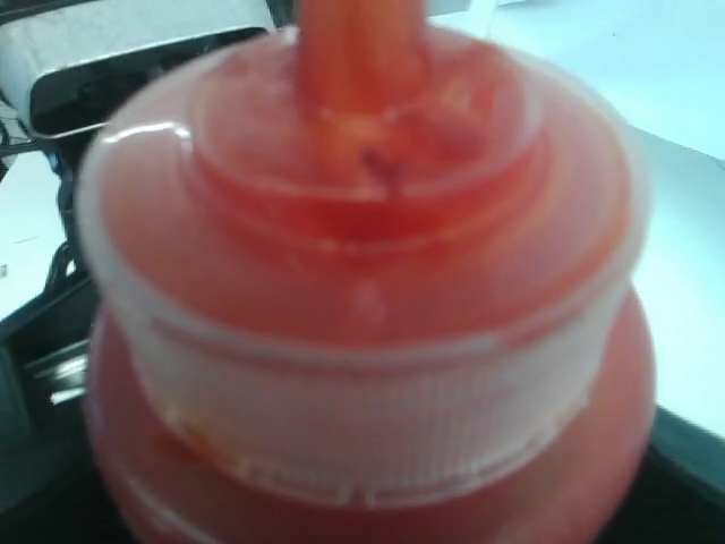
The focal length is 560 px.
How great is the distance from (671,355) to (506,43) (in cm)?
51.8

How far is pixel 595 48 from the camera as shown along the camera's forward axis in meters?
0.548

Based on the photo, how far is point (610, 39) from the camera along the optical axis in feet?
1.719

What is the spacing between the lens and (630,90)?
1.561 feet

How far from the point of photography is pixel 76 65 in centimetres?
14.2

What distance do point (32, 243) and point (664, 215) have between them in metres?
0.565

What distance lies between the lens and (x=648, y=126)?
44.2 centimetres

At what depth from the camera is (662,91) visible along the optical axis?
43.5 cm

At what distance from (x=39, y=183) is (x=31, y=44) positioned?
543mm

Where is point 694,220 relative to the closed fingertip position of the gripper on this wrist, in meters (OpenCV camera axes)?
(0.272, -0.057, 0.343)

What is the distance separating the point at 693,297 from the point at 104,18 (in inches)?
15.88

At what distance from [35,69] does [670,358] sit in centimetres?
37.2

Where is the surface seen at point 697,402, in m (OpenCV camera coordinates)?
(0.198, 0.091, 0.334)

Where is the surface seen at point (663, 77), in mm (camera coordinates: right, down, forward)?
(233, -133, 436)

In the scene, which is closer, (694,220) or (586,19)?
(694,220)

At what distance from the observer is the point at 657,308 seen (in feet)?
1.289

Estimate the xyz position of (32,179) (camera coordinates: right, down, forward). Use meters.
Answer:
(-0.363, -0.076, 0.621)

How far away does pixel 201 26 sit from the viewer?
15.3cm

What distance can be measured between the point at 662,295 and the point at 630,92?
0.181 m

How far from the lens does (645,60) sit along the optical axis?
0.464 metres

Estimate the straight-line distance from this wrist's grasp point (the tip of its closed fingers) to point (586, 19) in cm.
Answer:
58.4
